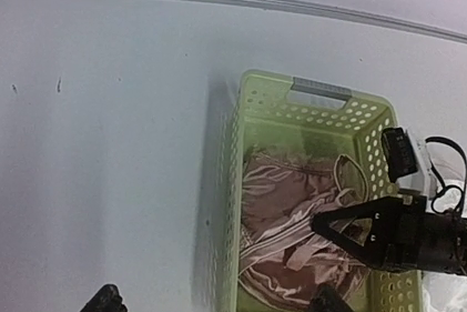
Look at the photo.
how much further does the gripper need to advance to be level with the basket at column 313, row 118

about 38.0 cm

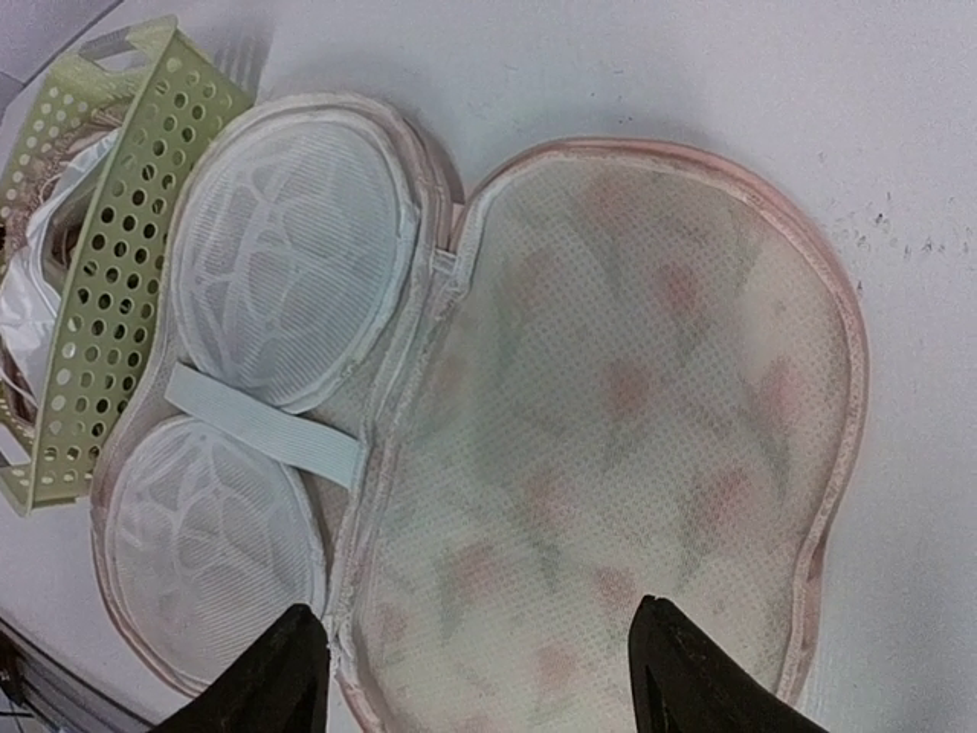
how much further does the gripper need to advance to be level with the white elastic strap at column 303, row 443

about 12.7 cm

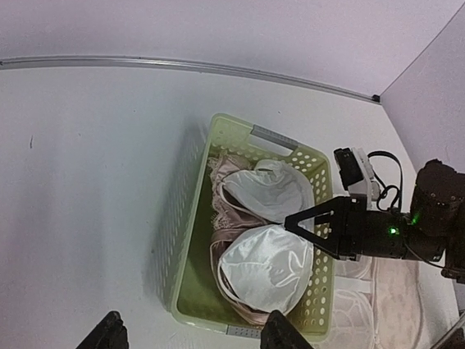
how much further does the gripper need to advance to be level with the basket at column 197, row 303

about 18.5 cm

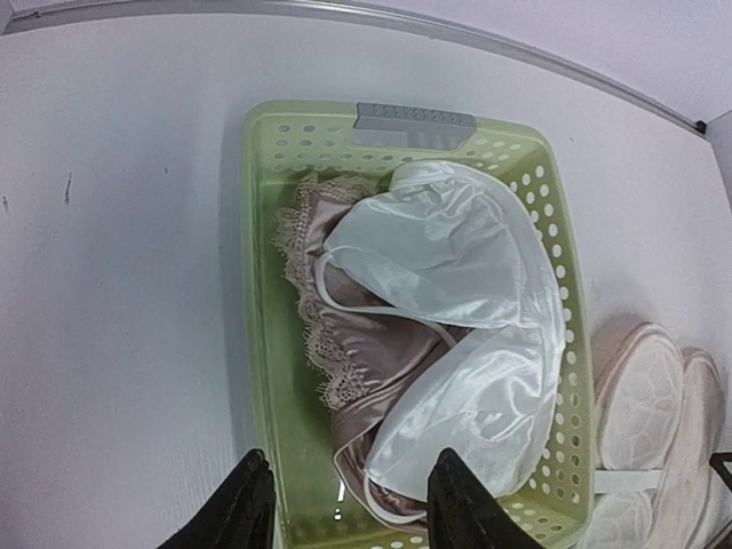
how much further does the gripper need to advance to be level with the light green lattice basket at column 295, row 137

about 16.8 cm

